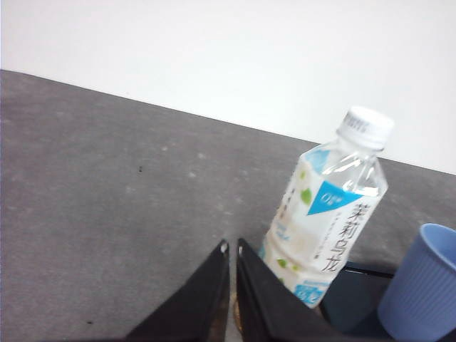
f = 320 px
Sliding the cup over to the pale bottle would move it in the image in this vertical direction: up.
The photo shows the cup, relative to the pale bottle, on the right.
